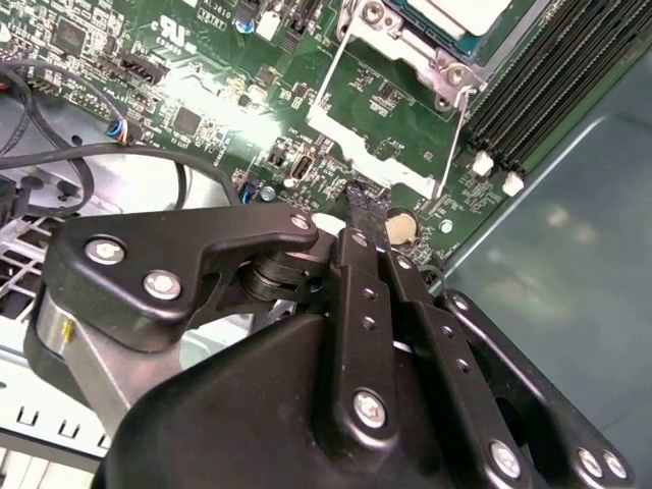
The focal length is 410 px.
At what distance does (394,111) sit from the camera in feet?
0.64

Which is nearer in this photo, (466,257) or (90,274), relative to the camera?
(90,274)

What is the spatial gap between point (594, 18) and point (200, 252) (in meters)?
0.19

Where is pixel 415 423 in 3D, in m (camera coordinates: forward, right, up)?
(0.074, 0.017, -0.033)

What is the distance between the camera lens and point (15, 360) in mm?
168

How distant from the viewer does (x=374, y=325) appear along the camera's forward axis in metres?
0.08

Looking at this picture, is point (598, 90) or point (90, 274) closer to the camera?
point (90, 274)

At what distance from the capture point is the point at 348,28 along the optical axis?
6.71 inches

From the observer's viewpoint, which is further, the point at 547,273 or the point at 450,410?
the point at 547,273

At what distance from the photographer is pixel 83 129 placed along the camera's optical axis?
21.0cm

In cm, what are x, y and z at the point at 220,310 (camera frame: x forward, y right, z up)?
(10.1, -2.6, -1.7)

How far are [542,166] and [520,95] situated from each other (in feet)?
0.13

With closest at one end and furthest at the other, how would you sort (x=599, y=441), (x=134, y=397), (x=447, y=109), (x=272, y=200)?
(x=134, y=397), (x=599, y=441), (x=447, y=109), (x=272, y=200)

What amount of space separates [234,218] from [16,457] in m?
0.48

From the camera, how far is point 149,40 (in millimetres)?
177

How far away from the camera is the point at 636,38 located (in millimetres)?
176

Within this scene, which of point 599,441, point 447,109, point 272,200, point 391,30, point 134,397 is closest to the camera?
point 134,397

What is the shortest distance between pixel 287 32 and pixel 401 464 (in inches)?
6.15

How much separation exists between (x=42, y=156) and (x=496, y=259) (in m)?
0.23

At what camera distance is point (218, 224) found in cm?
9.5

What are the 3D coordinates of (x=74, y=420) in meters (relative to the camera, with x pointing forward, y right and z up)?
(0.189, -0.118, -0.084)

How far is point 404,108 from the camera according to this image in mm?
194

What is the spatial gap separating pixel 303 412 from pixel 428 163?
16.9 centimetres
